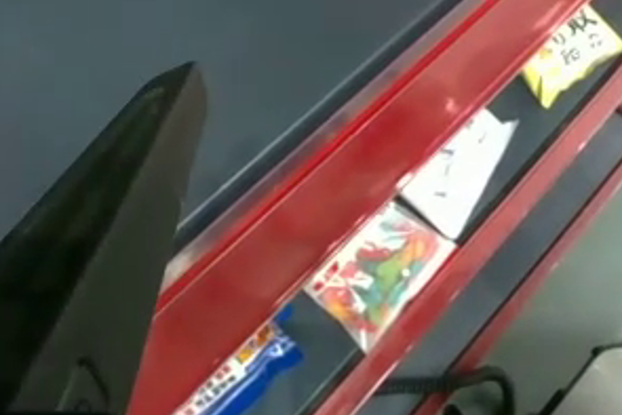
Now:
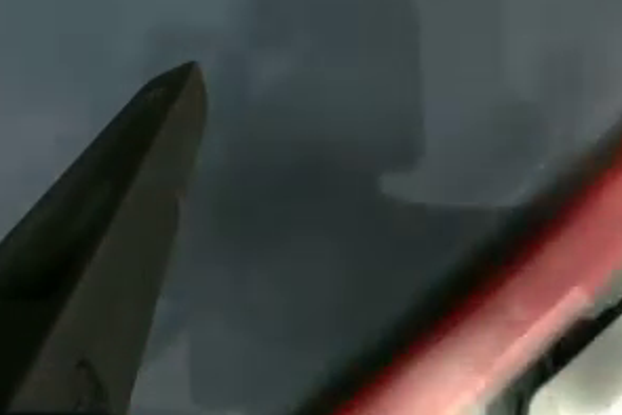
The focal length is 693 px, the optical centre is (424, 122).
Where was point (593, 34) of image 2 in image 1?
out of view
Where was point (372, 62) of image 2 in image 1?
out of view
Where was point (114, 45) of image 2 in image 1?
[93, 7]
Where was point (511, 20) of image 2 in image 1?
out of view
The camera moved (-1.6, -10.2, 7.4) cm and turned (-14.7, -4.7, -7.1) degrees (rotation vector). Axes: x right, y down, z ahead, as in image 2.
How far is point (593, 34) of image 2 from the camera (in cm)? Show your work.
Same point in image 1: out of view, so can't triangulate
Depth ≈ 17.0 cm
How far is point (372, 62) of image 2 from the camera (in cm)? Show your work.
Same point in image 1: out of view, so can't triangulate
Depth ≈ 16.9 cm
